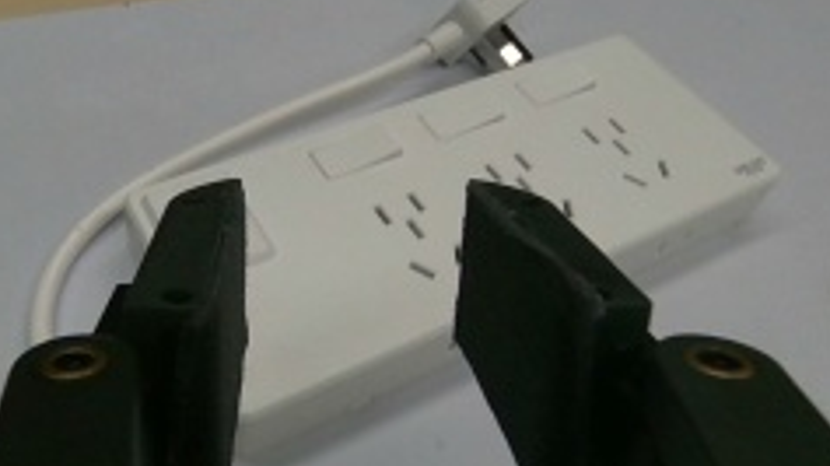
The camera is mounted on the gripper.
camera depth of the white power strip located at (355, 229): 9.3 in
